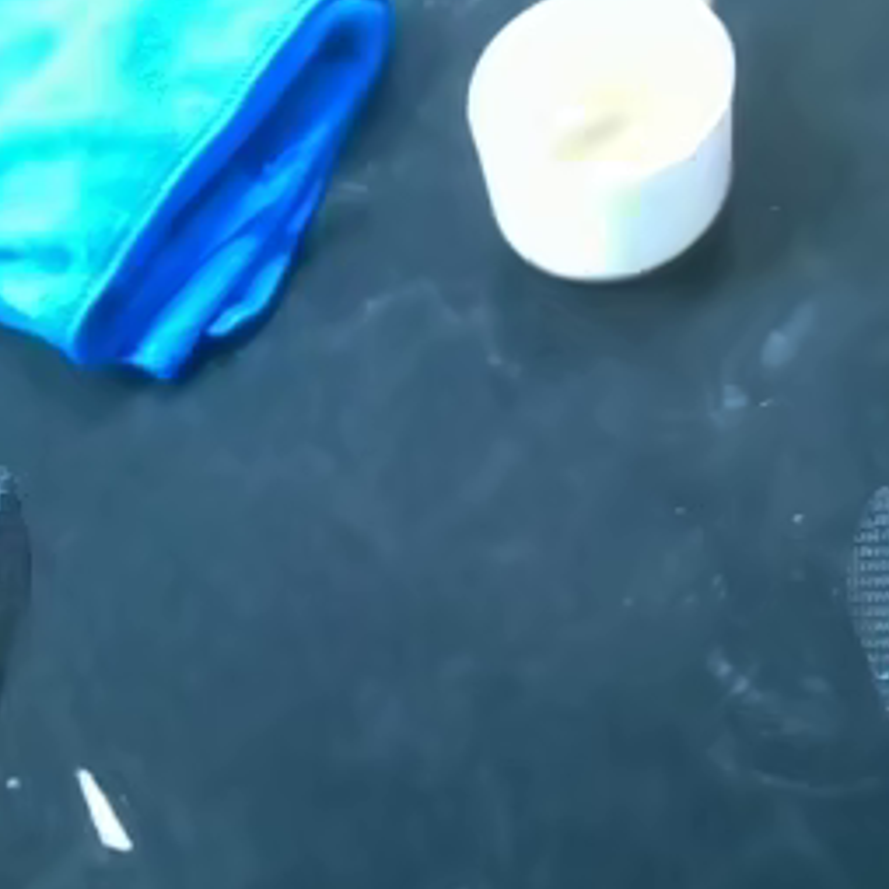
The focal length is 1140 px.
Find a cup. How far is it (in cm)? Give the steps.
Position in the image: (607, 71)
Endpoints: (482, 161), (731, 91)
Span in pixels = sqrt((731 - 482)**2 + (161 - 91)**2) = 259 px
Physical span ~ 5.3 cm
Depth = focal length * physical span / span in pixels = 1140 * 5.3 / 259 = 23.3 cm
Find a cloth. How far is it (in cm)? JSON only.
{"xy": [85, 92], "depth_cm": 28.8}
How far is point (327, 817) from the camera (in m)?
0.238
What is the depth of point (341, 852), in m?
0.234
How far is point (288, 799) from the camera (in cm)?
24.2
